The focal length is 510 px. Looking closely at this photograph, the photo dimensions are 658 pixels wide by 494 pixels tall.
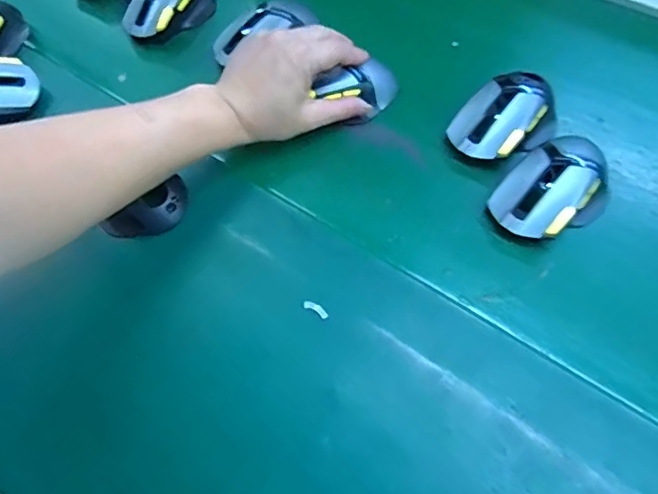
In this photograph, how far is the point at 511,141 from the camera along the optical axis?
43.4 centimetres

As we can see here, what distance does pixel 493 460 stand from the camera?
0.333 m

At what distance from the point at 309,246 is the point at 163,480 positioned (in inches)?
7.99

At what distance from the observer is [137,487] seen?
35.0cm

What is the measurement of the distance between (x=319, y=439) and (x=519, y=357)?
15.5 cm

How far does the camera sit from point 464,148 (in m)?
0.449

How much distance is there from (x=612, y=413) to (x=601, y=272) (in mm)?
117

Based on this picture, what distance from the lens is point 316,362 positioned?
1.245 ft

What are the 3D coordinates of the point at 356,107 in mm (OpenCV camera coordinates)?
(26, -131, 475)

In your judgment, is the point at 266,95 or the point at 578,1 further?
the point at 578,1

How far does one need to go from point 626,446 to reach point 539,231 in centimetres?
16.1

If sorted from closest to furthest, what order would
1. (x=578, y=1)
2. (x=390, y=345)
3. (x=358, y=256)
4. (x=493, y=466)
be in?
(x=493, y=466) → (x=390, y=345) → (x=358, y=256) → (x=578, y=1)

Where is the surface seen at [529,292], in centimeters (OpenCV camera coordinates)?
(15.7, 3.6, 39.7)

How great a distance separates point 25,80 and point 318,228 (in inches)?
13.25

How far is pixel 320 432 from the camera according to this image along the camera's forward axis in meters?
0.360

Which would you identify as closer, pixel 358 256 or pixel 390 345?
pixel 390 345

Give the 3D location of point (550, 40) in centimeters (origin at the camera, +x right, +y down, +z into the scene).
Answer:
(26.3, -24.4, 60.0)

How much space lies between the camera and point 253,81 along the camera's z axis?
0.419 metres

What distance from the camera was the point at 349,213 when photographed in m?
0.436

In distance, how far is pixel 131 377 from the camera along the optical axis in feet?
1.236

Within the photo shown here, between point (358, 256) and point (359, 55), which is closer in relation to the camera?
point (358, 256)

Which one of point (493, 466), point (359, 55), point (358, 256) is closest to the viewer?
point (493, 466)

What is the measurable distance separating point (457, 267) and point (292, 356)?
149 mm
